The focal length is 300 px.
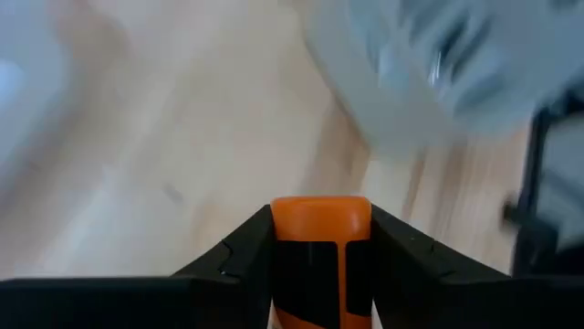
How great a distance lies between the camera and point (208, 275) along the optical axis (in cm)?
5.7

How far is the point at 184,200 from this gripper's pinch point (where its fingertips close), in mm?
89

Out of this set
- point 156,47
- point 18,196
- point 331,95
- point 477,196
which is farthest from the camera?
point 477,196

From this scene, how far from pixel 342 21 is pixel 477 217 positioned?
0.18 meters

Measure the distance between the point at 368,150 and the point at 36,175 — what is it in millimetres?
190

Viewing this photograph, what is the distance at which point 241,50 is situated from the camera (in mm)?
192

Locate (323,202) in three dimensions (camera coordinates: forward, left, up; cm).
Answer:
(8.3, -0.8, -1.0)

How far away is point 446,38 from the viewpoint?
9.43 inches

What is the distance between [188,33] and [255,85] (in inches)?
2.04

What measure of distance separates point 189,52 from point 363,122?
12.2cm

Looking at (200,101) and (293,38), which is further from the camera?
(293,38)

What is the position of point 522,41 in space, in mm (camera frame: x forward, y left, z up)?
(245, -192, 105)

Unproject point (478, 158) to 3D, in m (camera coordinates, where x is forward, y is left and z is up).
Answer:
(0.233, -0.147, 0.007)

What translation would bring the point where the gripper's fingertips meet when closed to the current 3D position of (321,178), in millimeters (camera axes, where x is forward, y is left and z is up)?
(81, -8, 12)

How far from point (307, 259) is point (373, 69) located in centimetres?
16.9

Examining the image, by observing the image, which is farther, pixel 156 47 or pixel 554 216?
pixel 554 216

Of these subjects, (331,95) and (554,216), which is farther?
(554,216)

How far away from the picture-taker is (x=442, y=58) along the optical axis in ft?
0.77

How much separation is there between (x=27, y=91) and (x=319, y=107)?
0.527ft

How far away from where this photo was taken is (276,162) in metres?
0.18

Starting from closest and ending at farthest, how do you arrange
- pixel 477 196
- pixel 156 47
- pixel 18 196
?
pixel 18 196, pixel 156 47, pixel 477 196

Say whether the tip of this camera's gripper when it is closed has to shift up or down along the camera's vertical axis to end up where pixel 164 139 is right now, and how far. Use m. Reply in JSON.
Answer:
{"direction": "up", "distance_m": 0.035}

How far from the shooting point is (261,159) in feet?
0.59

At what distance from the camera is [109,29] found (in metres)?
0.17

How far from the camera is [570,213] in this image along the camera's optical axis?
0.24 meters

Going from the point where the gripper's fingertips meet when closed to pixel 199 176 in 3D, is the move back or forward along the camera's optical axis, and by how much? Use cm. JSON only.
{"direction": "forward", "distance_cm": 5.9}

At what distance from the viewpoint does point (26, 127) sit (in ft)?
0.47
